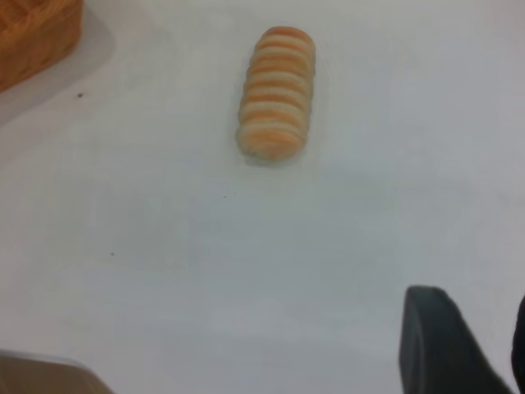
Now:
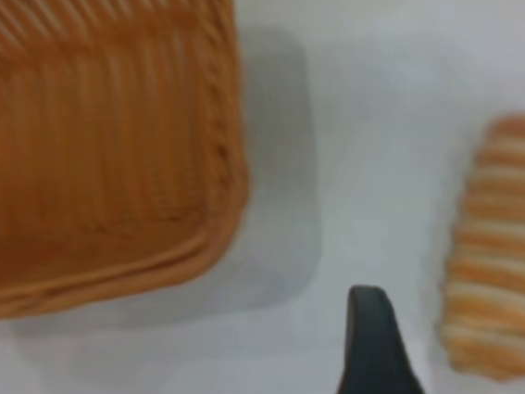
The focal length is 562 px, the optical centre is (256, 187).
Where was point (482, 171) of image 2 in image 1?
[261, 52]
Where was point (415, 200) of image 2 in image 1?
[224, 83]
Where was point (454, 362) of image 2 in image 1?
[249, 149]
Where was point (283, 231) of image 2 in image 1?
[140, 102]
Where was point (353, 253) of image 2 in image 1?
[187, 112]
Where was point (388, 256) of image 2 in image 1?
[209, 112]
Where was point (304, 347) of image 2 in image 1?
[155, 164]
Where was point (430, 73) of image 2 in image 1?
[230, 21]
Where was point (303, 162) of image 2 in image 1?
[152, 65]
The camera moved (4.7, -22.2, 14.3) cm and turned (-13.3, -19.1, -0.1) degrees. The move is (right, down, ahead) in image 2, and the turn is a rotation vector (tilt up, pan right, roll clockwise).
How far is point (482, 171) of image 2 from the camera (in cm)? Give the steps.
In image 1: (261, 52)
Lens distortion: small
Without the rotation = (261, 52) rotated by (13.3, 19.1, 0.1) degrees = (467, -112)
Disparity in y = -112 - 171 = -283 px
Pixels from centre = -112 - 187 = -299 px
Depth = (focal length * move down - pixels from centre * move ahead) / disparity = (562 * (-22.2) - (-299) * 14.3) / (-283) = (-12476.4 - (-4275.7)) / (-283) = -8200.7 / (-283) = 29.0 cm
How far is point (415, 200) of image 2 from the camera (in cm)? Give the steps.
In image 1: (224, 83)
Lens distortion: small
Without the rotation = (224, 83) rotated by (13.3, 19.1, 0.1) degrees = (422, -69)
Disparity in y = -69 - 200 = -269 px
Pixels from centre = -69 - 187 = -256 px
Depth = (focal length * move down - pixels from centre * move ahead) / disparity = (562 * (-22.2) - (-256) * 14.3) / (-269) = (-12476.4 - (-3660.8)) / (-269) = -8815.6 / (-269) = 32.8 cm
